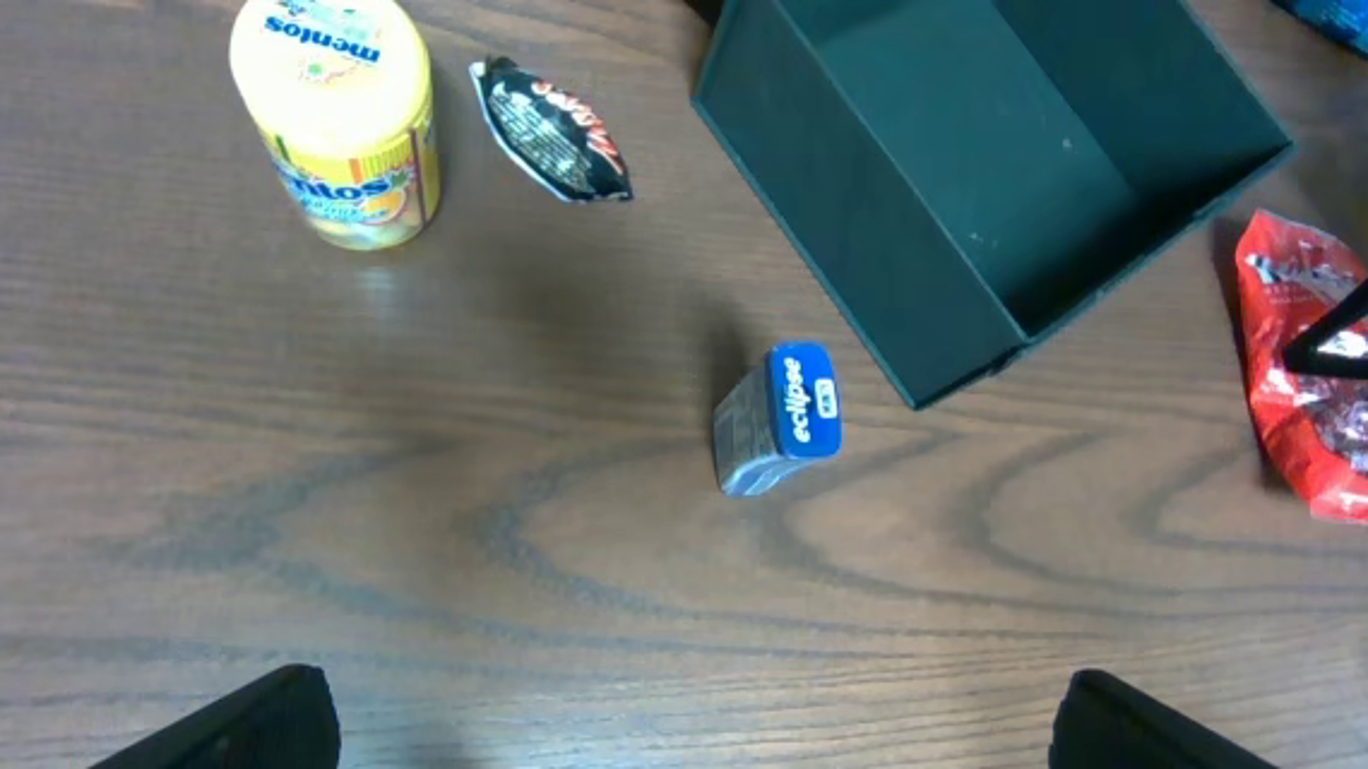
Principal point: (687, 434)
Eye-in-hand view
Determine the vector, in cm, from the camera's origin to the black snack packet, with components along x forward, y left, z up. (32.5, 5.9, 12.7)
